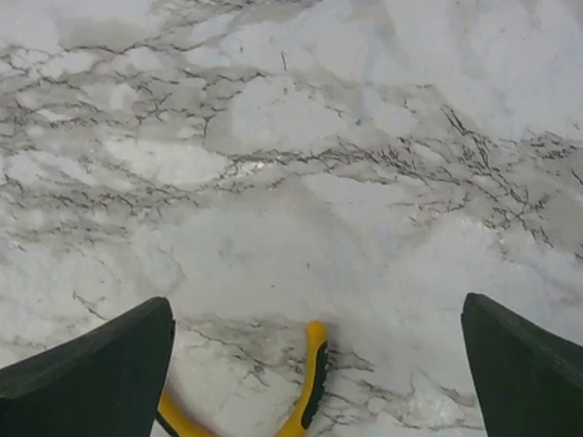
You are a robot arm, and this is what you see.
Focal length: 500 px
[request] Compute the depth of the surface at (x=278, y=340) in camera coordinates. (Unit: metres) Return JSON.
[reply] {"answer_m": 0.289}
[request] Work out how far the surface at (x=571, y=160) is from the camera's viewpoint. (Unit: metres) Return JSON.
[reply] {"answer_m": 0.265}
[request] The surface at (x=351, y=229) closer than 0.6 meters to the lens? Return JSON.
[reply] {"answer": true}
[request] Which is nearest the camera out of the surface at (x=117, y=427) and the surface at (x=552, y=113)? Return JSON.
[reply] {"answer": "surface at (x=117, y=427)"}
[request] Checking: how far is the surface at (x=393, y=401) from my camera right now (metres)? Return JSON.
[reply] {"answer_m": 0.277}
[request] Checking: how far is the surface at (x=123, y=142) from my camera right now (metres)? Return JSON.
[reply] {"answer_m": 0.308}
